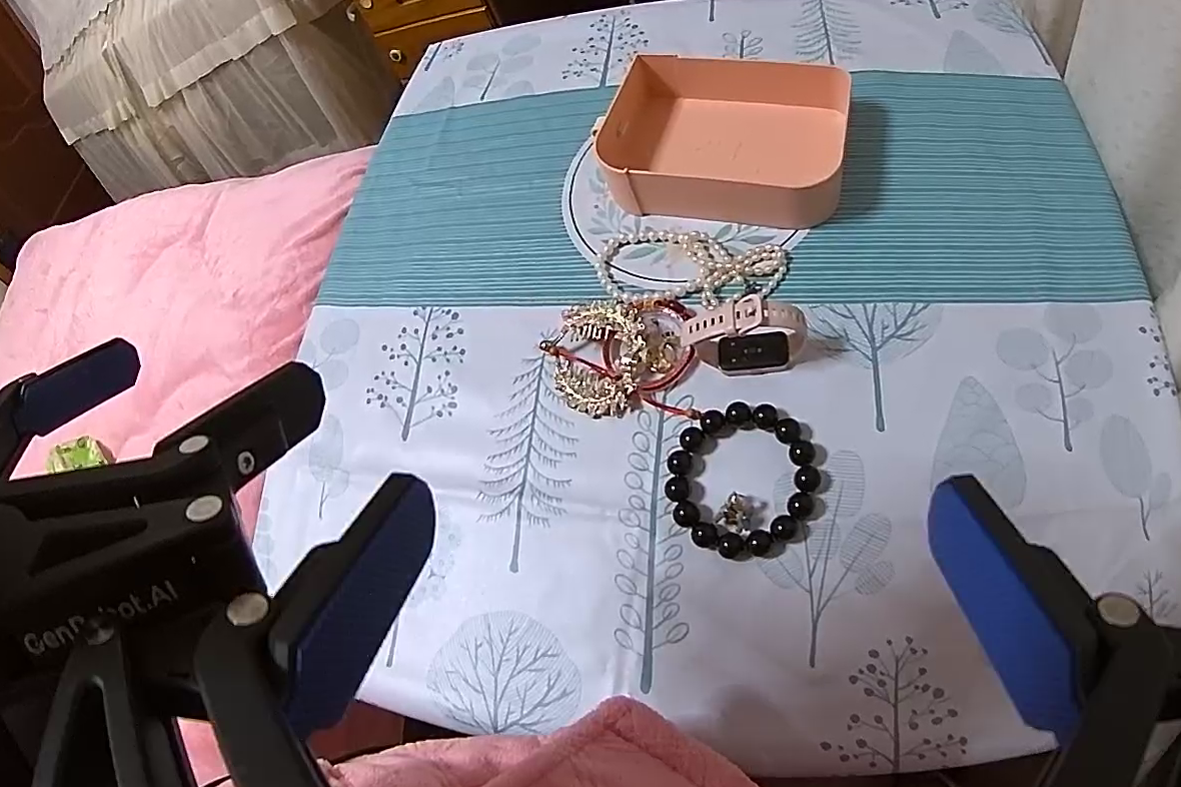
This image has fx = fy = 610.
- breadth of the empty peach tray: 18.7 centimeters
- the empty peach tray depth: 45.9 centimeters
